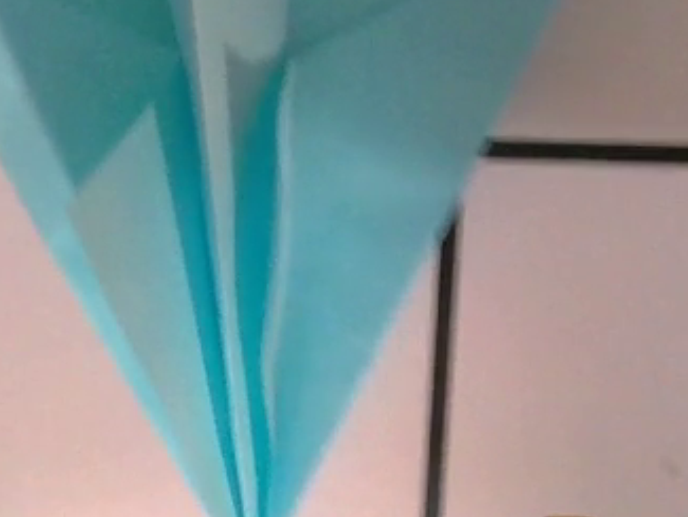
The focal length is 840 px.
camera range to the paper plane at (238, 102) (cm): 14.3
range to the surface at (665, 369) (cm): 16.2
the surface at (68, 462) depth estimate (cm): 16.7
